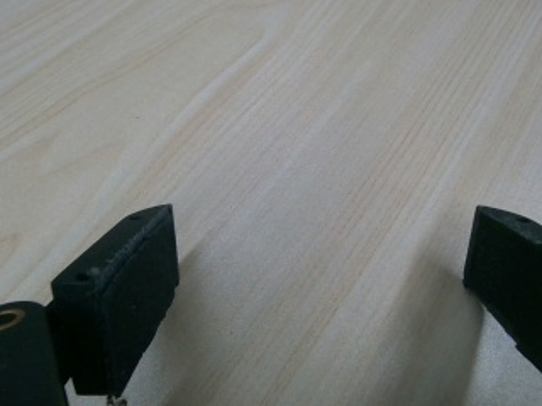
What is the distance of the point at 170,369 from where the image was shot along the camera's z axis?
0.307ft

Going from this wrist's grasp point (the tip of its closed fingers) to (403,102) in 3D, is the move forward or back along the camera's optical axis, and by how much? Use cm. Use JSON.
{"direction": "forward", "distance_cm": 2.0}

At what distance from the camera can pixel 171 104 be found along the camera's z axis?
135mm

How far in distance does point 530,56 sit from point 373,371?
139 mm

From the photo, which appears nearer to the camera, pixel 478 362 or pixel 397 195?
pixel 478 362

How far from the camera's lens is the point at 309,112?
131mm

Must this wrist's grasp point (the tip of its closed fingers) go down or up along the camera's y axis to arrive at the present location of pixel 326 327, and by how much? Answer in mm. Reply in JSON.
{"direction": "down", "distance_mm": 25}

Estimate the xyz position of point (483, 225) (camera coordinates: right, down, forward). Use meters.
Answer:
(0.048, 0.005, 0.081)

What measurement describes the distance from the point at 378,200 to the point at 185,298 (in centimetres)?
6.4

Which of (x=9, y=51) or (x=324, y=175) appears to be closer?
(x=324, y=175)

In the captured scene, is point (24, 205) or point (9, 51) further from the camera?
point (9, 51)

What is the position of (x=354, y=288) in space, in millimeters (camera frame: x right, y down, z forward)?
(23, 24, 101)

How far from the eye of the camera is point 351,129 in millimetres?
127

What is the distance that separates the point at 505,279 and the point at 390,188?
4.7 cm

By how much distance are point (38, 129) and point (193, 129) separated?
5.5 centimetres

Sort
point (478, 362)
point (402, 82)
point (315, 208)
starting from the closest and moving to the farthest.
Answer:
point (478, 362)
point (315, 208)
point (402, 82)

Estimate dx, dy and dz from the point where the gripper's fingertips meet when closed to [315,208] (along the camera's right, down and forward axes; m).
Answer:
(-0.002, -0.006, 0.000)

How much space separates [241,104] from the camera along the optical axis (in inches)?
5.29

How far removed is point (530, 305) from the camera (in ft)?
0.227

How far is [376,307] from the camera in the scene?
3.87 inches

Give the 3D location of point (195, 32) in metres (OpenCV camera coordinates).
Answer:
(-0.031, -0.071, 0.153)

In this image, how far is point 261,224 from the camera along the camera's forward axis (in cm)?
11.1

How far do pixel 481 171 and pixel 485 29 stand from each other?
75 millimetres

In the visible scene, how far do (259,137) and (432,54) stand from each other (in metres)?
0.080

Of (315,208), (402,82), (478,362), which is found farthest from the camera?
(402,82)

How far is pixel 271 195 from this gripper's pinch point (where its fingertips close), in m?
0.018

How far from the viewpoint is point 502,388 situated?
0.088 metres
